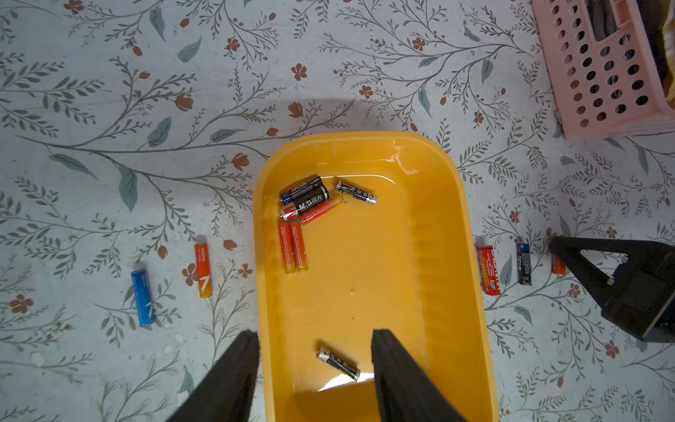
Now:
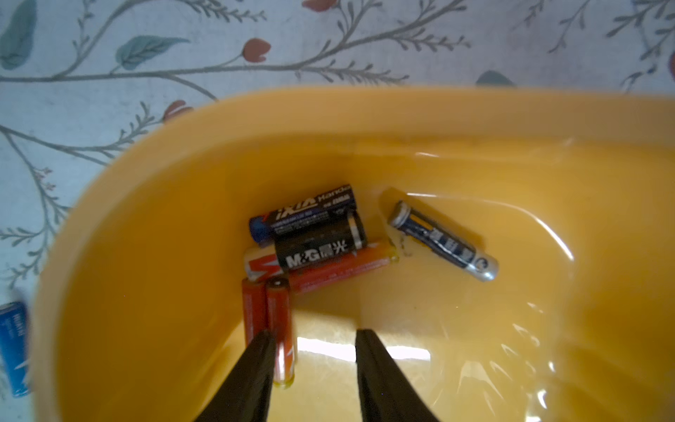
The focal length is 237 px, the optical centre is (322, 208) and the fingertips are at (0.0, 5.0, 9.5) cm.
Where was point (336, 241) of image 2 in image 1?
[317, 195]
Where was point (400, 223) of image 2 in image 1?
[339, 186]
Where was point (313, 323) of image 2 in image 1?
[314, 237]
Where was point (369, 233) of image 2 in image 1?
[329, 192]
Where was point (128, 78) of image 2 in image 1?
[215, 146]
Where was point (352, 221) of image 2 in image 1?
[322, 187]
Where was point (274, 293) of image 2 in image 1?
[294, 224]
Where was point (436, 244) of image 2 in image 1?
[354, 193]
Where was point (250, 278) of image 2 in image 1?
[284, 217]
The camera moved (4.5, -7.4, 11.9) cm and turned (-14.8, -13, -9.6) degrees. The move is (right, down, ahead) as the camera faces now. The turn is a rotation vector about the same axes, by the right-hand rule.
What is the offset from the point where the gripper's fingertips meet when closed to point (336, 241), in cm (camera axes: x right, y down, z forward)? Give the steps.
Same point in image 1: (317, 195)
Lens distortion: small
Without the rotation = (317, 195) rotated by (14.8, 13, 9.6) degrees = (381, 134)
Parallax in y = 134 - 241 = -107 px
Pixels from centre = 134 - 208 = -74 px
Depth = (focal length * move down - pixels from centre * move ahead) / parallax = (237 * (-7.4) - (-74) * 11.9) / (-107) = (-1753.8 - (-880.6)) / (-107) = -873.2 / (-107) = 8.2 cm
Right of the camera = (x - centre x) * depth / focal length = (336 - 322) * 8.2 / 237 = 0.5 cm
Down from the camera = (y - centre y) * depth / focal length = (241 - 208) * 8.2 / 237 = 1.1 cm
From the fingertips = (right, down, depth) - fingertips = (0.5, 1.1, 8.2) - (0.0, 5.0, 9.5) = (0.5, -3.9, -1.3) cm
Between the fingers? no
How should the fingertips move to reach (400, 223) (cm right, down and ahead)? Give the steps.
Same point in image 1: (339, 186)
Lens distortion: small
Without the rotation = (339, 186) rotated by (14.8, 13, 9.6) degrees = (407, 127)
Parallax in y = 127 - 223 = -96 px
Pixels from centre = 127 - 208 = -81 px
Depth = (focal length * move down - pixels from centre * move ahead) / parallax = (237 * (-7.4) - (-81) * 11.9) / (-96) = (-1753.8 - (-963.9)) / (-96) = -789.9 / (-96) = 8.2 cm
Right of the camera = (x - centre x) * depth / focal length = (400 - 322) * 8.2 / 237 = 2.7 cm
Down from the camera = (y - centre y) * depth / focal length = (223 - 208) * 8.2 / 237 = 0.5 cm
From the fingertips = (right, down, depth) - fingertips = (2.7, 0.5, 8.2) - (0.0, 5.0, 9.5) = (2.7, -4.5, -1.3) cm
Between the fingers? no
